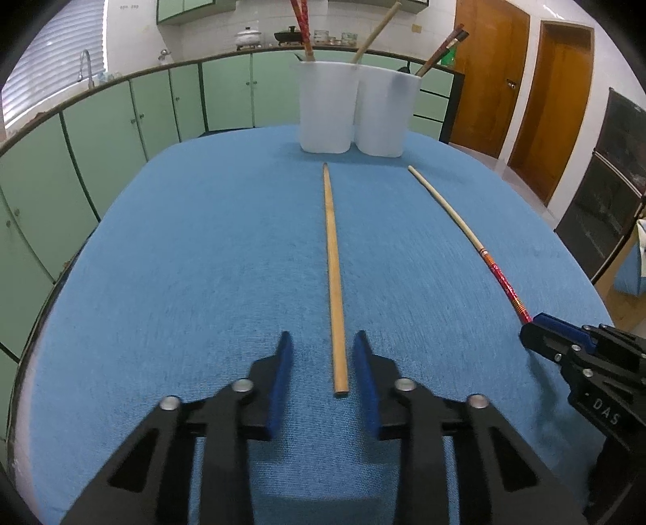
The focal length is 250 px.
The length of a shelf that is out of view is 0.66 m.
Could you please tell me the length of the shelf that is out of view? The shelf is 0.66 m long.
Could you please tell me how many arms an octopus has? An octopus has eight arms.
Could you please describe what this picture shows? A robot's black grippers reach over a blue-covered table where two sticks lie in front of white cups holding more sticks, with a kitchen in the background.
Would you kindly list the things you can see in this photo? I can see black grippers, chopsticks, white cups, a blue-covered table, green cabinets, a faucet, pots and brown doors.
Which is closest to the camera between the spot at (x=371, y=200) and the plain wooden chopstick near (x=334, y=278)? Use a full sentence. Between the spot at (x=371, y=200) and the plain wooden chopstick near (x=334, y=278), the one closer to the camera is the plain wooden chopstick near (x=334, y=278).
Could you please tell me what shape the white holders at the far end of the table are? They are cup-shaped, with open tops and sides that narrow slightly toward the bottom.
